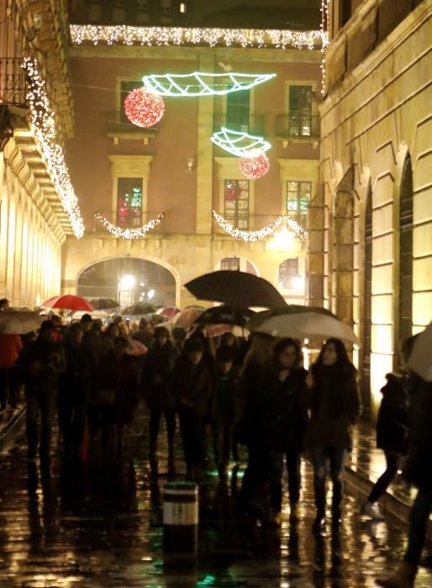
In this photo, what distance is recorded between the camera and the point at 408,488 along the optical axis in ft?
42.5

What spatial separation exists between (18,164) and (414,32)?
14.2 meters

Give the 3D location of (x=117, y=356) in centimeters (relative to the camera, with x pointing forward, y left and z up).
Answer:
(1700, 138, -87)

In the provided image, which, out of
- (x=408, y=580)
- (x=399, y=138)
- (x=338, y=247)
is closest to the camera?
(x=408, y=580)

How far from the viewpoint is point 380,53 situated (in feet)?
66.0

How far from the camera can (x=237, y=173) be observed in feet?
167

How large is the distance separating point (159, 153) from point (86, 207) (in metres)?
3.80

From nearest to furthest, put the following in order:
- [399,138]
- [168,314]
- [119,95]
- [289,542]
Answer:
[289,542]
[399,138]
[168,314]
[119,95]

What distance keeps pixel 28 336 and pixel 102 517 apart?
42.2 feet

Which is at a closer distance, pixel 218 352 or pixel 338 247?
pixel 218 352

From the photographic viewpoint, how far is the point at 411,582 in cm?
831

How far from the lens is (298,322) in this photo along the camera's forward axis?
11820 millimetres

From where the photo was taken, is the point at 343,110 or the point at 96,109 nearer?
the point at 343,110

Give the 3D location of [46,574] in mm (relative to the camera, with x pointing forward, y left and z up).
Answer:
(8797, 1223, -2024)

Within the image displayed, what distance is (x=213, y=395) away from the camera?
568 inches

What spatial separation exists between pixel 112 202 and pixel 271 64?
8.92 m

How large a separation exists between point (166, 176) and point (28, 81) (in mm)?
26346

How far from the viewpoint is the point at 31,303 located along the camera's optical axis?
125ft

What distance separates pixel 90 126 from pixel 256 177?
7.90 metres

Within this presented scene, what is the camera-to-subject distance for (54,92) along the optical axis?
40875 millimetres

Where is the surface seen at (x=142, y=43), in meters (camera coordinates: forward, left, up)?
(50.28, 3.04, 10.36)

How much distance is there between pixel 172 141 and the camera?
5116cm

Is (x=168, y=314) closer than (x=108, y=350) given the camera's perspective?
No
